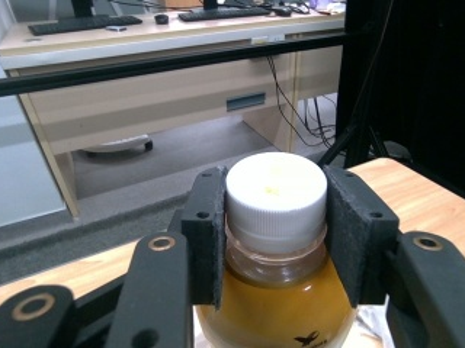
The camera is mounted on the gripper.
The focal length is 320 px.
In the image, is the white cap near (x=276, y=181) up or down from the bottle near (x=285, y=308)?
Up.
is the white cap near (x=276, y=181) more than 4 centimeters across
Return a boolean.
False
